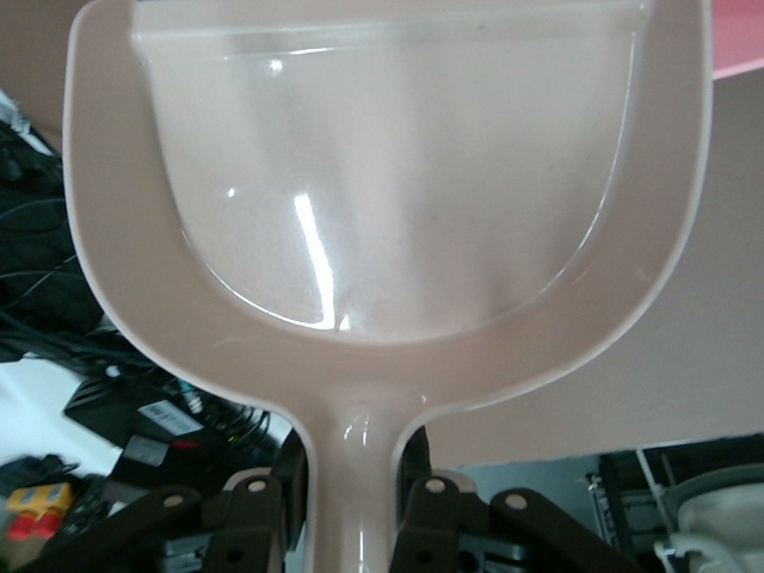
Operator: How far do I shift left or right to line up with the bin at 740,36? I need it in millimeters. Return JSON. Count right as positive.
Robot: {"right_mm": 190}
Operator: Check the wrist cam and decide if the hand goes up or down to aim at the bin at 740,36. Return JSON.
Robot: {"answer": "up"}
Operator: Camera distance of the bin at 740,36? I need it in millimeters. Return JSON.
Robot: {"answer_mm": 233}
